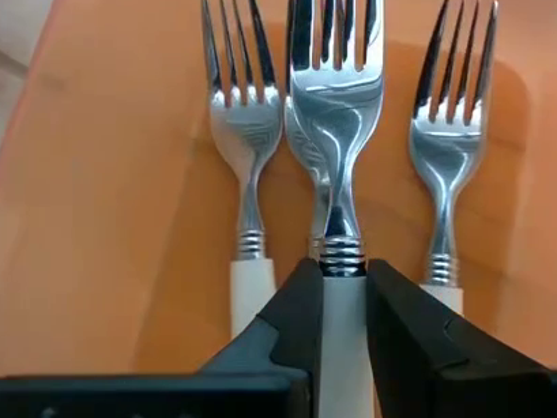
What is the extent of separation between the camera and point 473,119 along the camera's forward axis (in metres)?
0.131

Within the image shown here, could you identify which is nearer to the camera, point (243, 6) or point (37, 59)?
point (243, 6)

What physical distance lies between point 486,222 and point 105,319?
130 millimetres

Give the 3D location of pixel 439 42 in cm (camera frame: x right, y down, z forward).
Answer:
(5.1, -5.3, 13.6)

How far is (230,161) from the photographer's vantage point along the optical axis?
0.458 ft

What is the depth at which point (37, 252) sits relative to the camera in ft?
0.533

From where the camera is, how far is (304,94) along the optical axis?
4.64 inches

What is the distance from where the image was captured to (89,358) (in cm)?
15.1

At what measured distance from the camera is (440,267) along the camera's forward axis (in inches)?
5.13

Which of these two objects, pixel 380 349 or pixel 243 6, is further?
pixel 243 6

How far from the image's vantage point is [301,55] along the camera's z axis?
119 mm

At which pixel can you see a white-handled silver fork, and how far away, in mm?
(334, 95), 117 mm

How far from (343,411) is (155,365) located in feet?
0.232

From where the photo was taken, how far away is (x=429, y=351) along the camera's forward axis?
0.211 feet

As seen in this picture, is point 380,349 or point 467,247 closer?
point 380,349

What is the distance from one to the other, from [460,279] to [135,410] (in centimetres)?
12.1

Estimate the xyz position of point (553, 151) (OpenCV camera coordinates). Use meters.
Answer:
(0.093, -0.019, 0.142)

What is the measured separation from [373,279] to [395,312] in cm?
1.7
